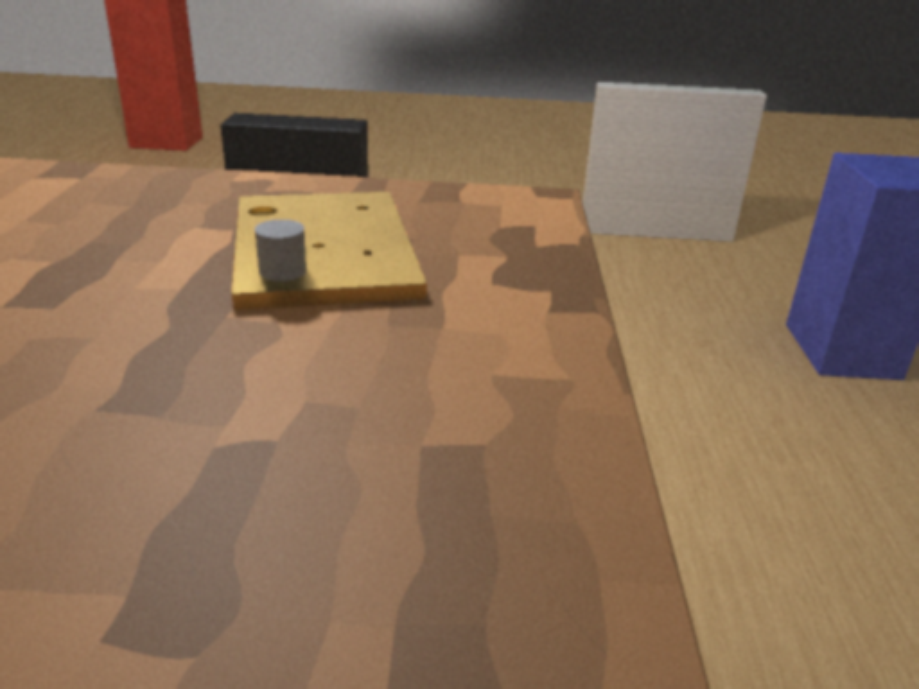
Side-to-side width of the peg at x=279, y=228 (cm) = 3.6
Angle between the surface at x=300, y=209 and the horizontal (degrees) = 0
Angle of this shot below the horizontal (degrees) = 30
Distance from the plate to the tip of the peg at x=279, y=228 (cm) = 3.4
